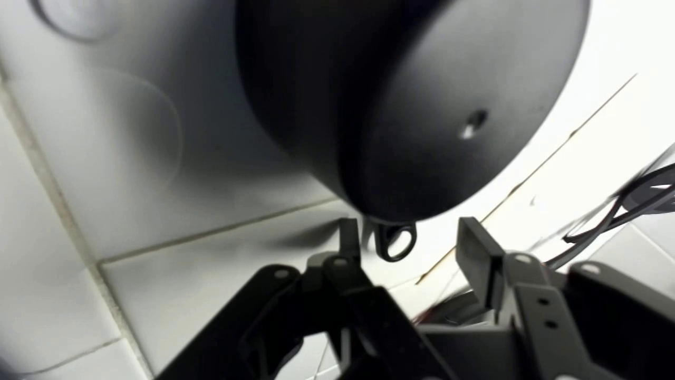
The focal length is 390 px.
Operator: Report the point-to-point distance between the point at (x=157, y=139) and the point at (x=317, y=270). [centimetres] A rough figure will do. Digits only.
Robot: 6
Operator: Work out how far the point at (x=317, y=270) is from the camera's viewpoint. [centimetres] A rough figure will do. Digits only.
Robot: 13
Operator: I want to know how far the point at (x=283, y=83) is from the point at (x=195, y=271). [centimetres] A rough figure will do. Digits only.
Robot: 9
